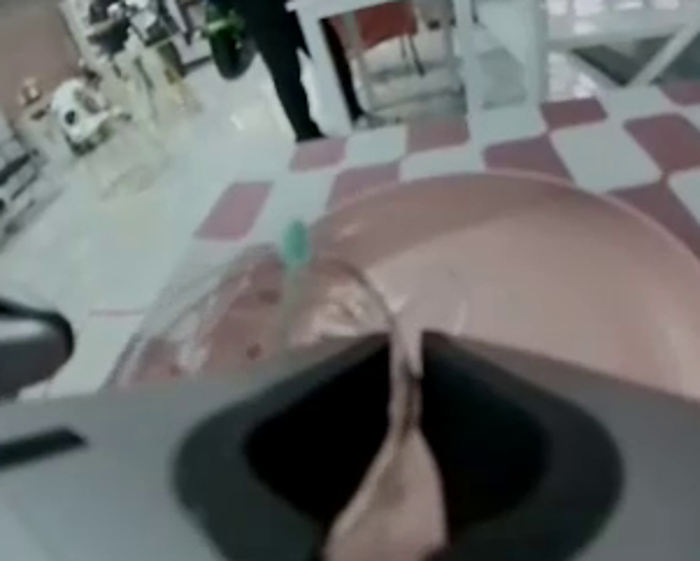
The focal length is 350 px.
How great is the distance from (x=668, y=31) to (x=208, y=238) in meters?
0.882

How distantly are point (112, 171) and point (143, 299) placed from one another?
6.159 ft

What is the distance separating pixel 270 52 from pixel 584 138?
1.259 metres

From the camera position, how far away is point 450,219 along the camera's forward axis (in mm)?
219

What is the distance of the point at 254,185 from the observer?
1.155 ft

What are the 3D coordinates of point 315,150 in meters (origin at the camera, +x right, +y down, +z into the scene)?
(-0.041, -0.138, 0.361)

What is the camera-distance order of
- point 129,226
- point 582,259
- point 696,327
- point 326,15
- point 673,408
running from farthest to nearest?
point 129,226 > point 326,15 > point 582,259 > point 696,327 > point 673,408

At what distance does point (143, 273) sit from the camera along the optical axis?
5.081 feet

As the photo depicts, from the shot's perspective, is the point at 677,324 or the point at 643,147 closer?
the point at 677,324

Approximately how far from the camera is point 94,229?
2016mm

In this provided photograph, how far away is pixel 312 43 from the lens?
951mm

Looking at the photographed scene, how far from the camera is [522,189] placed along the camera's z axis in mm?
191

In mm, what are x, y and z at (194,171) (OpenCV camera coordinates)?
(-989, -627, 2060)

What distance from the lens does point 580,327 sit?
0.157 metres

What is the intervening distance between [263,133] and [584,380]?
7.611 ft

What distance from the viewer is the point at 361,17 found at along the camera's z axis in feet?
5.291

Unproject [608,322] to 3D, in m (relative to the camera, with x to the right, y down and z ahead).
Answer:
(0.123, 0.028, 0.150)

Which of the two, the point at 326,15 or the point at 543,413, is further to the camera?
the point at 326,15

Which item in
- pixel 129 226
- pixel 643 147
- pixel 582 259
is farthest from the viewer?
pixel 129 226

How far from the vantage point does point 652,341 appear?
13.0 cm

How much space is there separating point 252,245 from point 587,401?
26.5 centimetres

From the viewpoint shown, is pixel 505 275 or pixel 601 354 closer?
pixel 601 354

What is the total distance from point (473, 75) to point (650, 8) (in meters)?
0.606
